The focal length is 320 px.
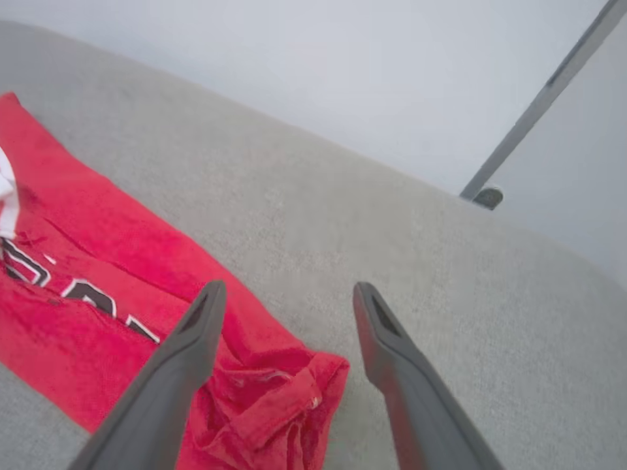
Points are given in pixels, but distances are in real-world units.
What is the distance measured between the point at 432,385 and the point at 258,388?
0.149 m

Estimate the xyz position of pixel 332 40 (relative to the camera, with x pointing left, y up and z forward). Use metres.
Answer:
(-0.029, 0.312, 0.514)

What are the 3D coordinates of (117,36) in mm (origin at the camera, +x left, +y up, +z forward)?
(425, 432, 648)

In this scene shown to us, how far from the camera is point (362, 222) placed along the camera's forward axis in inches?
13.32

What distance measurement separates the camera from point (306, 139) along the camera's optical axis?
0.424 meters

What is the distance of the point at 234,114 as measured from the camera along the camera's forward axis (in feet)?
1.396

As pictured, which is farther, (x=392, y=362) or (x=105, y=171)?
(x=105, y=171)

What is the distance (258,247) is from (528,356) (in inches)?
9.83

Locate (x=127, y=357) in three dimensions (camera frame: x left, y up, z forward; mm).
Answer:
(123, -81, 200)

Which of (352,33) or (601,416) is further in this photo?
(352,33)

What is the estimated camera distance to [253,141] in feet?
1.281

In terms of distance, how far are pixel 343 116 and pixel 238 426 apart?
1.778 feet

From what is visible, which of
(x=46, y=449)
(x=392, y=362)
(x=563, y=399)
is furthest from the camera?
(x=563, y=399)

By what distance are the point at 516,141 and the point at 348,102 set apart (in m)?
0.290

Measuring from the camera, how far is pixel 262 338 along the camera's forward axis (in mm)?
217

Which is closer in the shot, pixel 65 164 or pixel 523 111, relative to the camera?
pixel 65 164

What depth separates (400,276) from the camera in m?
0.303

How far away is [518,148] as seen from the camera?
588 mm

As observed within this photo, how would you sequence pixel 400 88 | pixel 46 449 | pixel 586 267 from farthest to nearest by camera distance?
pixel 400 88
pixel 586 267
pixel 46 449

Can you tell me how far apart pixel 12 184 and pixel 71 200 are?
4.1 centimetres

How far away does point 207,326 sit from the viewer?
0.082 m

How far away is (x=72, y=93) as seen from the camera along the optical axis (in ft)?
1.236

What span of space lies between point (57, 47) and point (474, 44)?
2.070ft
